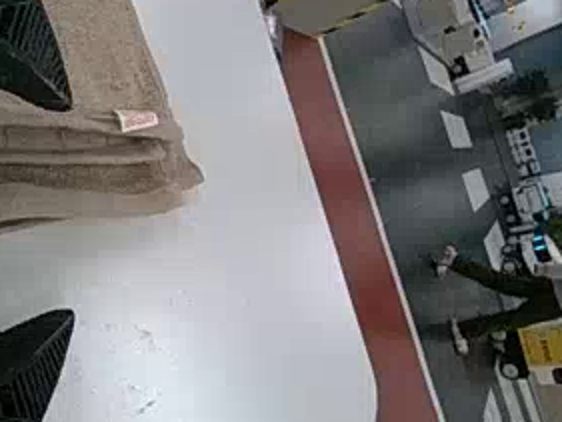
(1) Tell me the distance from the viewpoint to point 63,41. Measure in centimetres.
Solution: 23.6 cm
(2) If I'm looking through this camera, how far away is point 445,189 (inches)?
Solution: 194.8 in
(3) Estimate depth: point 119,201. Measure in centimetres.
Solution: 24.6 cm
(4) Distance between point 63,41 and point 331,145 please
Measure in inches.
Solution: 101.8 in
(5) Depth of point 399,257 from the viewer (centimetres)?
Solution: 315.6 cm
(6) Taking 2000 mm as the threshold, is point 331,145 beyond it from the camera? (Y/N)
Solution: Y
